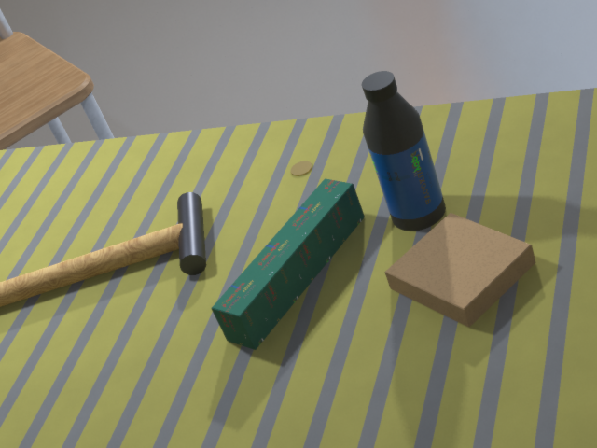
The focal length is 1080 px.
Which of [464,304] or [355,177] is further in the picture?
[355,177]

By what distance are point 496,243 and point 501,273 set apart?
0.129 ft

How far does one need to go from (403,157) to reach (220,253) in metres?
0.232

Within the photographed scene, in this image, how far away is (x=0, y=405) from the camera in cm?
102.5

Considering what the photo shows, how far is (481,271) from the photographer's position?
93.0 cm

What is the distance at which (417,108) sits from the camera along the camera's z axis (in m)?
1.195

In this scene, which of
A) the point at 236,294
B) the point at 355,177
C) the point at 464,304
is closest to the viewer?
the point at 464,304

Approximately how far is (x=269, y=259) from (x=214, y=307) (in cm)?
7.1

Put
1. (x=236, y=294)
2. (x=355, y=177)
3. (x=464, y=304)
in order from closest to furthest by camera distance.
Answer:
(x=464, y=304) < (x=236, y=294) < (x=355, y=177)

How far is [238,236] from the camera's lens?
3.659 ft

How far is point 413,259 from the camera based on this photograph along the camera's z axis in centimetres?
96.9

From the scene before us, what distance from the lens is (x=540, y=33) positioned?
2.540 meters

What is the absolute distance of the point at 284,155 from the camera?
1.205 m

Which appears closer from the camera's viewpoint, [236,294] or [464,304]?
[464,304]

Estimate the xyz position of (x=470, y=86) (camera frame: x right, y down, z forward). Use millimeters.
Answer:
(393, -314, 2458)

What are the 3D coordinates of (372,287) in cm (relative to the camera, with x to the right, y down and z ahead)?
(6.8, 5.8, 99.2)

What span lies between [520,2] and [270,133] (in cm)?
160.7

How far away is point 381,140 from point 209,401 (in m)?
0.279

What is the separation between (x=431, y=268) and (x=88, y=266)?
14.85 inches

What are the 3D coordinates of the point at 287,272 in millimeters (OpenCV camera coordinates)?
(-10, 44, 991)

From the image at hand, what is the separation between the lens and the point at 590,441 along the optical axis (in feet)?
2.591

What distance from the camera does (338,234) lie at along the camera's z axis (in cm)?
104.3
